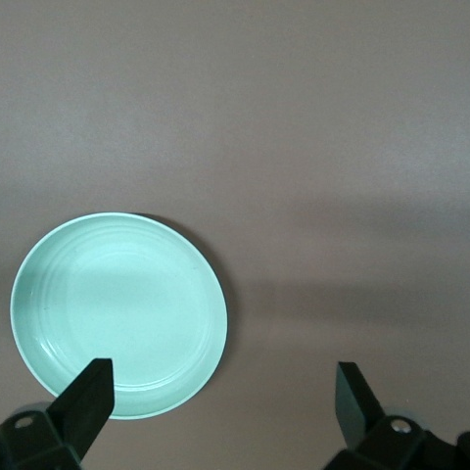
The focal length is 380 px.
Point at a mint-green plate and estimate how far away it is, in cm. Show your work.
Pixel: (114, 286)
Opposite edges: (18, 273), (221, 353)
Apparent size = √((221 − 18)² + (353 − 273)²) = 218 px
Real size ≈ 19.9 cm
Depth = focal length × real size / apparent size = 380 × 19.9 / 218 = 34.7 cm
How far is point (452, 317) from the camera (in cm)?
37.3
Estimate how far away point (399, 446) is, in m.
0.10
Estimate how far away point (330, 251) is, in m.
0.36
